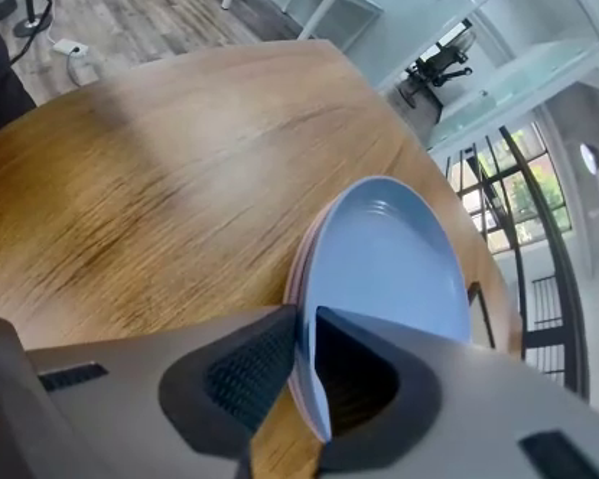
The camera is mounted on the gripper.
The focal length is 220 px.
the spot at (130, 46) z distance from camera (centimeters): 80
nearer of the spot at (110, 247) and the spot at (250, 160): spot at (110, 247)
camera depth of the spot at (423, 143) (centimeters): 241
farther one between the spot at (350, 31) and the spot at (503, 286): spot at (350, 31)
